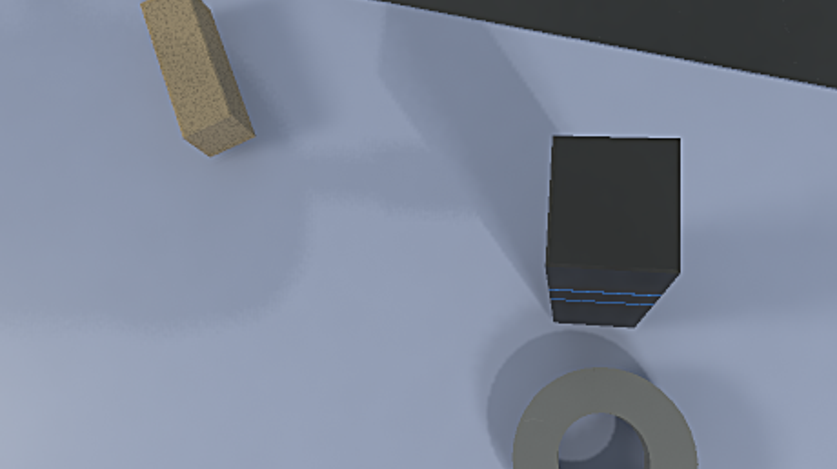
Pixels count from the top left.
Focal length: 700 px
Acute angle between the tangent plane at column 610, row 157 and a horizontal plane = 0°
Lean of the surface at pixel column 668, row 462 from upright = 90°
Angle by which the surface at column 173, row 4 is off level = 0°
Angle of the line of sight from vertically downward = 18°
